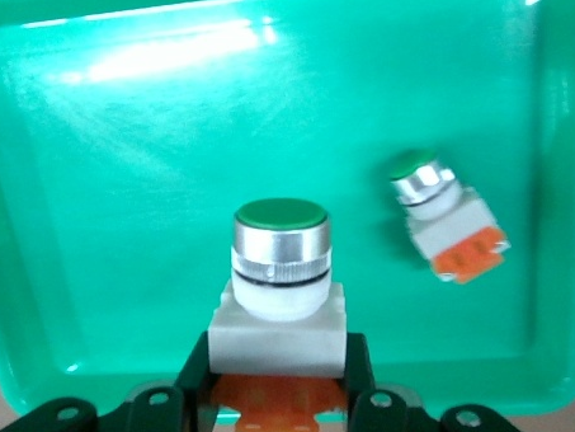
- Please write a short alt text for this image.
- A gripper holds a push button over a green tray where another similar one lies.
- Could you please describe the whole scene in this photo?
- A black gripper at the bottom edge holds a push button with a green top, a silver ring, and a white and orange body. A similar button lies tilted on the right side of a shiny green tray. Bright light reflects off the tray near the top left.
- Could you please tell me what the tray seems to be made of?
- Shiny plastic
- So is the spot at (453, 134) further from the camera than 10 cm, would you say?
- Yep.
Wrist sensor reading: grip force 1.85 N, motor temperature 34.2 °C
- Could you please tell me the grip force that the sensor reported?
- 1.85 N
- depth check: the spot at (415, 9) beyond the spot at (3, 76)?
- Nope.
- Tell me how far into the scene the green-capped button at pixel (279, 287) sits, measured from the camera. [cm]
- 12.9 cm.
